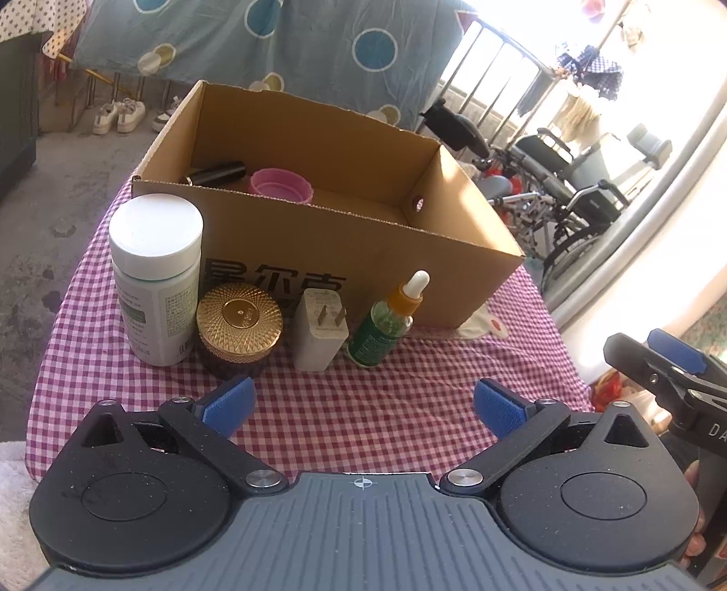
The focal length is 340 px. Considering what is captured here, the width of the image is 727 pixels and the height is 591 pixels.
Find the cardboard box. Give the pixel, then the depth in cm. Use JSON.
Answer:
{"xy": [363, 236], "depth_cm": 21.1}

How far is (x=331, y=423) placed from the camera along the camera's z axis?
0.223m

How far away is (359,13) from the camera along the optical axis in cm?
105.2

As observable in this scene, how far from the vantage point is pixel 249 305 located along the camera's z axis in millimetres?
206

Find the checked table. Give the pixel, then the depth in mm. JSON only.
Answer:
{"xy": [363, 409], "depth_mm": 240}

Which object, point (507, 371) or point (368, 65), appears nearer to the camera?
point (507, 371)

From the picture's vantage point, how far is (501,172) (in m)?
1.463

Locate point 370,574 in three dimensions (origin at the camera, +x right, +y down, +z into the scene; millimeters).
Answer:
(1, 39, 37)

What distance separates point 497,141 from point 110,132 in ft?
6.381

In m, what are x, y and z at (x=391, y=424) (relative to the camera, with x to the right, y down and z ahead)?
(0.019, 0.092, 0.241)

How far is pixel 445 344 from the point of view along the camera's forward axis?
0.321 meters

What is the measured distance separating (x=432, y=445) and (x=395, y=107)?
1.569m

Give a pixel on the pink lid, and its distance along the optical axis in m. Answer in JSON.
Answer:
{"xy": [281, 182], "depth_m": 0.357}

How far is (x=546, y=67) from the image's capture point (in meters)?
1.294

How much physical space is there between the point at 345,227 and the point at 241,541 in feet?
0.596

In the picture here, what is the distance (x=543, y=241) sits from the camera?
1353 mm

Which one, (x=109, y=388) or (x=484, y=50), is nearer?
(x=109, y=388)

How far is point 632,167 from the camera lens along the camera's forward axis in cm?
115.1

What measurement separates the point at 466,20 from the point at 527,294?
142.3cm
